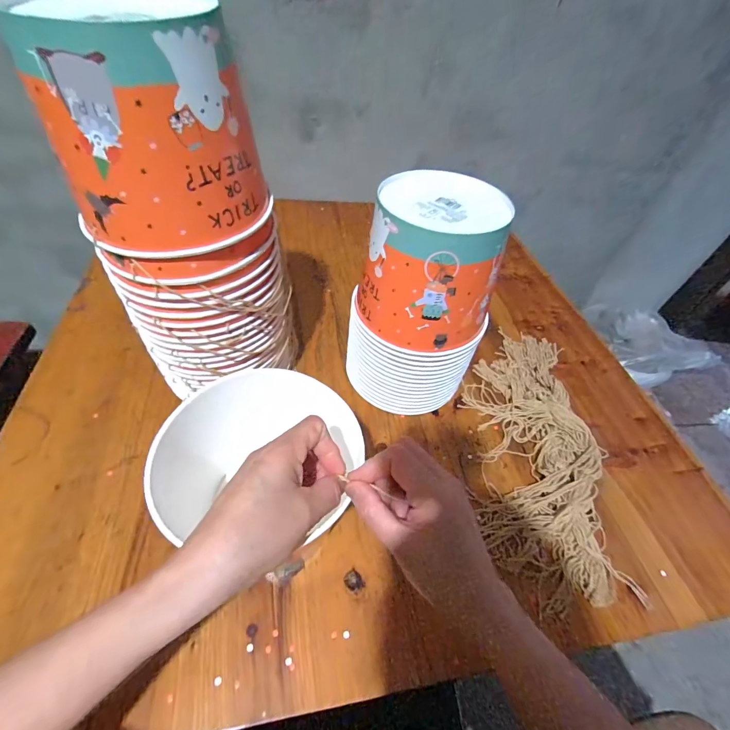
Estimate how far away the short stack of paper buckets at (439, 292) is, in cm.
43.3
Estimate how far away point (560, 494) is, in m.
0.450
